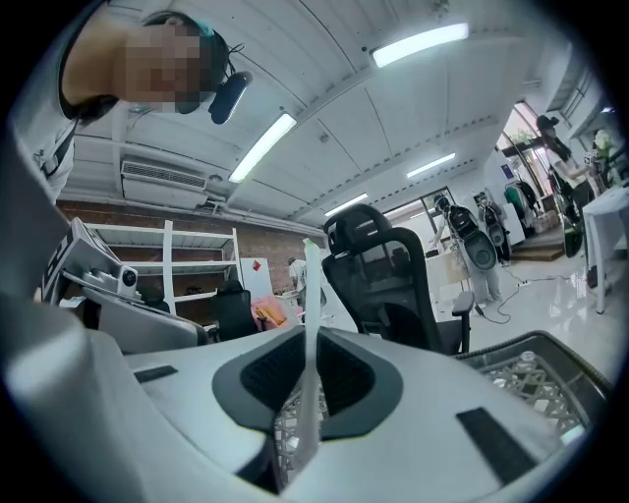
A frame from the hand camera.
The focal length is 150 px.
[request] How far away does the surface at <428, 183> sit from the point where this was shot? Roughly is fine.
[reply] 3.4 meters
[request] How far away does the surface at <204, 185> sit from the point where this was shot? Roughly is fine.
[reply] 1.8 meters
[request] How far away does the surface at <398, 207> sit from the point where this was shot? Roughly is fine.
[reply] 3.9 meters
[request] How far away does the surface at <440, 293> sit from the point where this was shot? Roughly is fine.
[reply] 1.6 meters
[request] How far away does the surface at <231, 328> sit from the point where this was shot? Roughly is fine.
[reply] 1.5 meters
